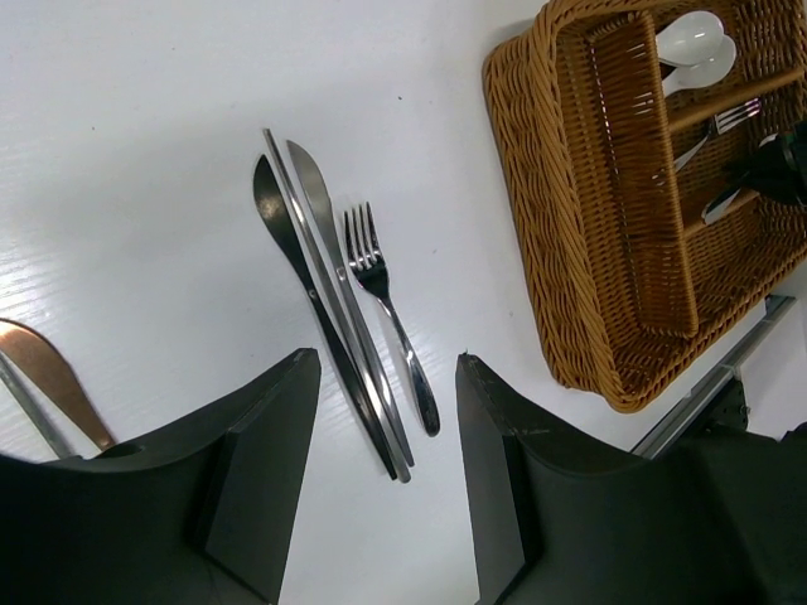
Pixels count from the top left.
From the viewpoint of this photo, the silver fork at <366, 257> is 302 mm away.
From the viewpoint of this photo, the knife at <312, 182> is 280 mm away.
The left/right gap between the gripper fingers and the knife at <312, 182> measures 47 mm to the left.
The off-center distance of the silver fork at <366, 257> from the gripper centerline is 18 mm to the left.
